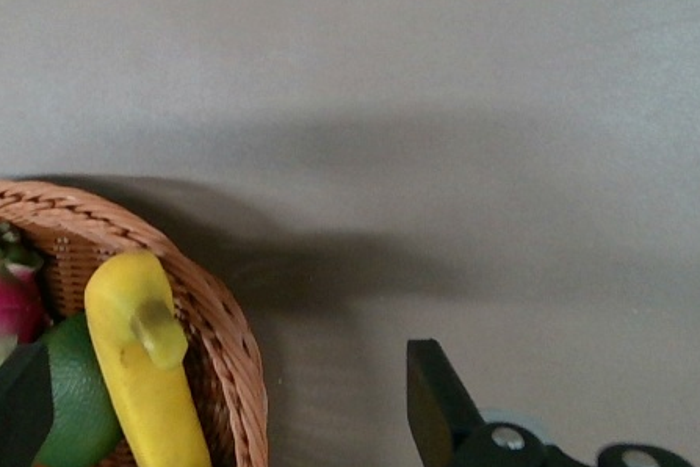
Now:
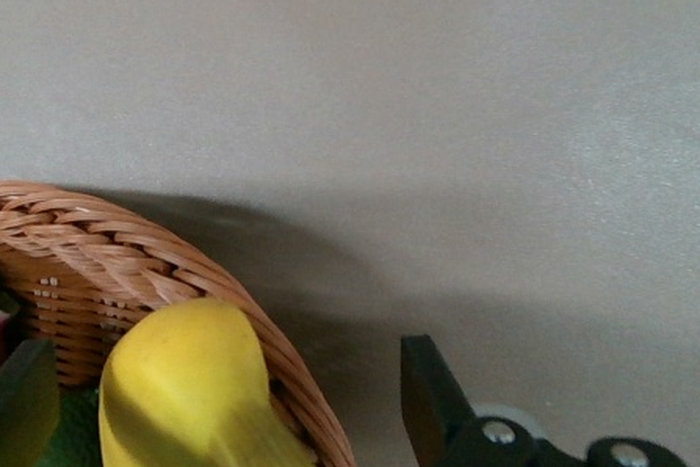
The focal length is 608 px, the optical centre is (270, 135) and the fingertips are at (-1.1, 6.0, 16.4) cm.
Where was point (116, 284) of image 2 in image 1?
[103, 241]
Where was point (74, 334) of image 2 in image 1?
[83, 274]
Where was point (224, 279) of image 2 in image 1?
[155, 236]
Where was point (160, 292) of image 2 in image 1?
[124, 245]
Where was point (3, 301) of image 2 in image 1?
[31, 258]
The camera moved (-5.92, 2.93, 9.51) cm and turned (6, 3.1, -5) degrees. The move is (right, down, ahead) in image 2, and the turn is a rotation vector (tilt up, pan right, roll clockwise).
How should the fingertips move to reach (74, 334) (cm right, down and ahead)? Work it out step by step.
Same point in image 1: (83, 274)
Lens distortion: small
With the camera's turn undone = (83, 274) rotated by (-6, -3.1, 5) degrees = (25, 327)
Disparity in x = 25 - 74 = -49 px
Pixels from centre = 25 - 270 = -245 px
Depth = (focal length * move right - pixels from centre * move ahead) / disparity = (608 * (-5.92) - (-245) * 9.51) / (-49) = (-3599.36 - (-2329.95)) / (-49) = -1269.41 / (-49) = 25.9 cm
Right of the camera = (x - centre x) * depth / focal length = (74 - 270) * 25.9 / 608 = -8.3 cm
Down from the camera = (y - centre y) * depth / focal length = (334 - 135) * 25.9 / 608 = 8.5 cm
From the fingertips = (right, down, depth) - fingertips = (-8.3, 8.5, 25.9) - (-1.1, 6.0, 16.4) = (-7.2, 2.5, 9.5) cm
Would the fingertips close on that exact spot? no
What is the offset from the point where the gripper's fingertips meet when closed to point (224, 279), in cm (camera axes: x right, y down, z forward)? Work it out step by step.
Same point in image 1: (155, 236)
Lens distortion: small
With the camera's turn undone = (155, 236) rotated by (-6, -3.1, 5) degrees = (106, 292)
Disparity in x = 106 - 224 = -118 px
Pixels from centre = 106 - 270 = -164 px
Depth = (focal length * move right - pixels from centre * move ahead) / disparity = (608 * (-5.92) - (-164) * 9.51) / (-118) = (-3599.36 - (-1559.64)) / (-118) = -2039.72 / (-118) = 17.3 cm
Right of the camera = (x - centre x) * depth / focal length = (224 - 270) * 17.3 / 608 = -1.3 cm
Down from the camera = (y - centre y) * depth / focal length = (279 - 135) * 17.3 / 608 = 4.1 cm
From the fingertips = (right, down, depth) - fingertips = (-1.3, 4.1, 17.3) - (-1.1, 6.0, 16.4) = (-0.2, -1.9, 0.9) cm
Would the fingertips close on that exact spot? maybe
